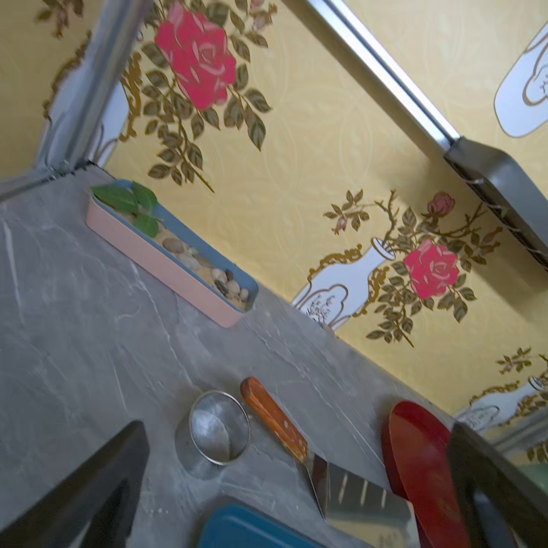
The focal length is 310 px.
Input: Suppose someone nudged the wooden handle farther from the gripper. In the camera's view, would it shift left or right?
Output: Left.
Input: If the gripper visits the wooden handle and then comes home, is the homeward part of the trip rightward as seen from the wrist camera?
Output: Yes.
